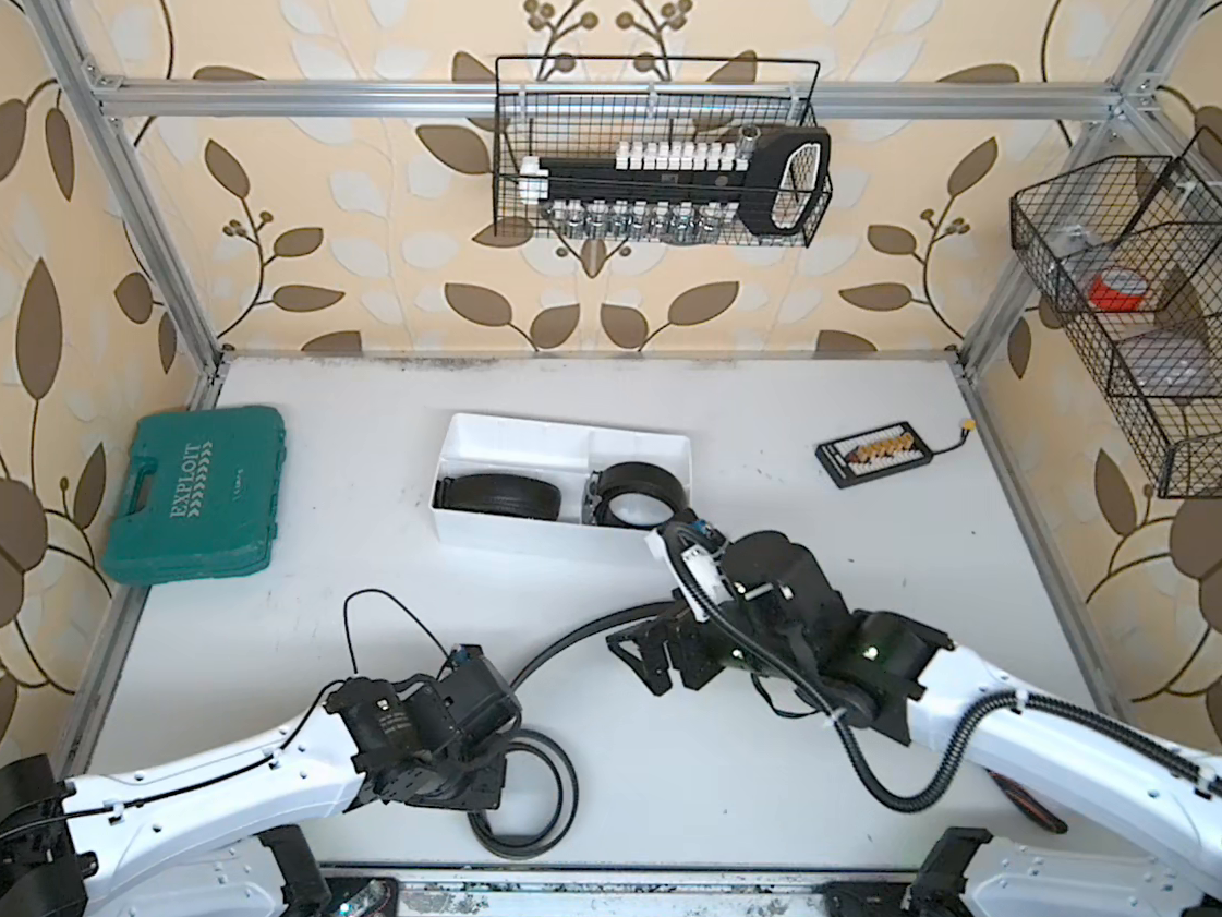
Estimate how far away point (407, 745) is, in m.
0.583
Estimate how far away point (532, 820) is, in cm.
81.1
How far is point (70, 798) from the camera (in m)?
0.451
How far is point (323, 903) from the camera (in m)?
0.669
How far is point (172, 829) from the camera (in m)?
0.465
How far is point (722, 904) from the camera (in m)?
0.768
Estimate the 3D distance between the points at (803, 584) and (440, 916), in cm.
48.0
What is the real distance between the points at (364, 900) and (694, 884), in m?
0.319
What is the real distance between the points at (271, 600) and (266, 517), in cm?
10.7
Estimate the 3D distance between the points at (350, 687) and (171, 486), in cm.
53.1
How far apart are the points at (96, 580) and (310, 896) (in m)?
0.523
